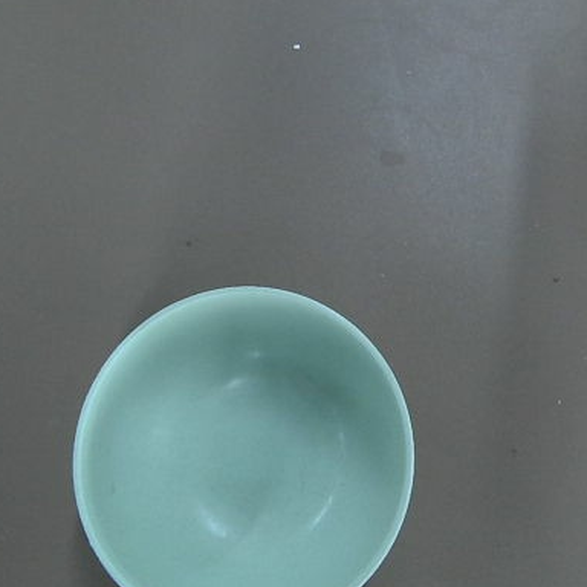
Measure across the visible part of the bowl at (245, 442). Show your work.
Physical span ≈ 13.4 cm
Edge pixels: (74, 462), (413, 462)
Span in pixels = 413 − 74 = 339 px
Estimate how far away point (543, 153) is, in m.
0.366
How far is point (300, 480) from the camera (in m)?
0.327
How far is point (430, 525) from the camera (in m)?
0.326
